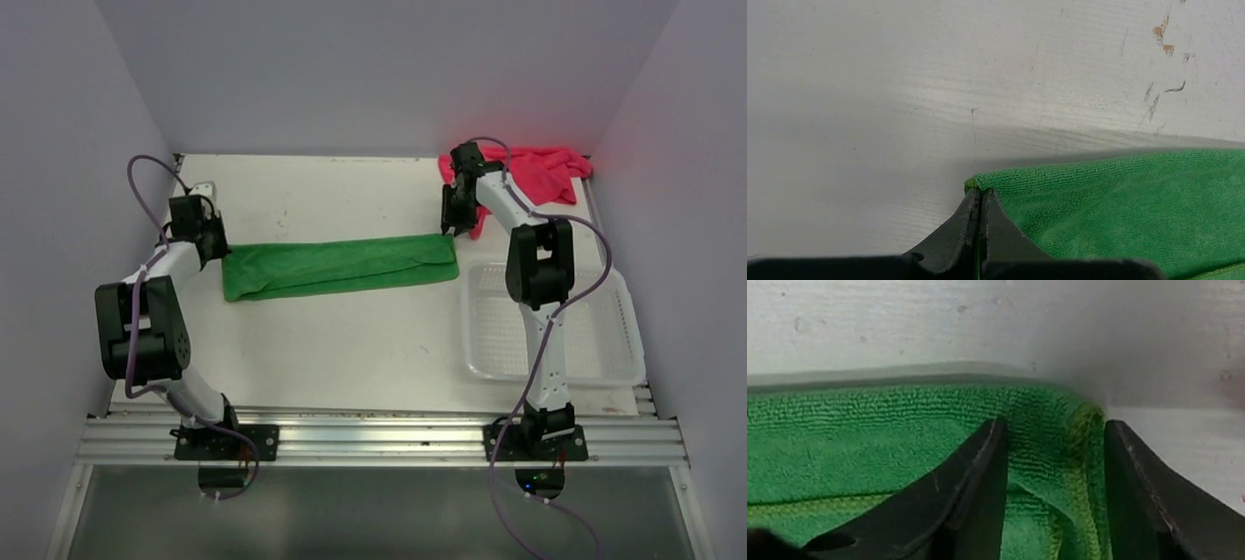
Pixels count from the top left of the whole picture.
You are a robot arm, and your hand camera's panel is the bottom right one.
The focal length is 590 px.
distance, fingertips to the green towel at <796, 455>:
8.4 cm.
